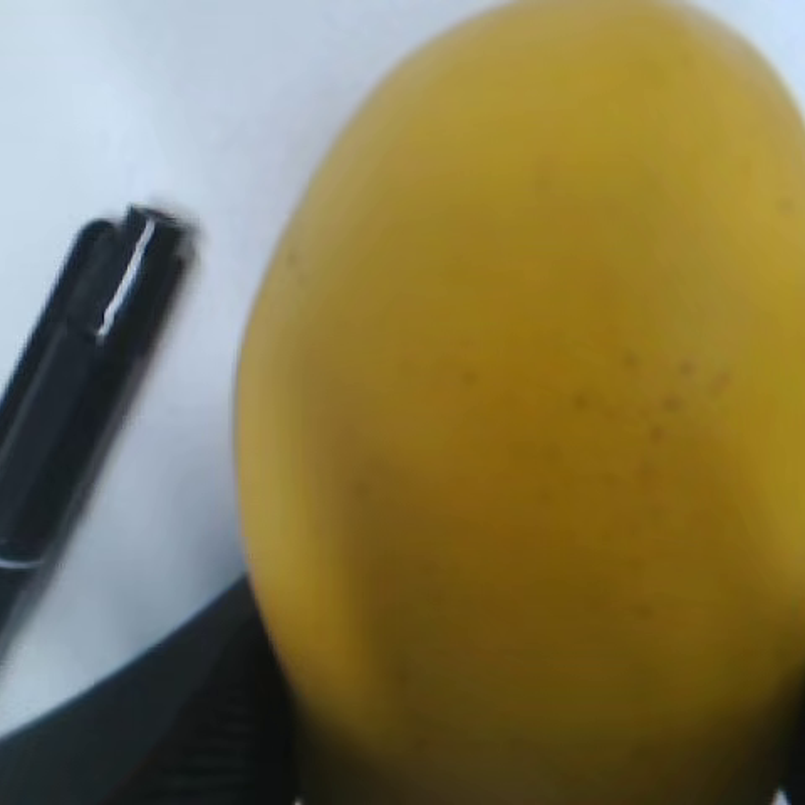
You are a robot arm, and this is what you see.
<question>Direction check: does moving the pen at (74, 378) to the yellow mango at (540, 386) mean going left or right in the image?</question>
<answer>right</answer>
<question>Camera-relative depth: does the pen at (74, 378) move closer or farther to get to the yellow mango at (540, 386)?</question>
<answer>closer</answer>
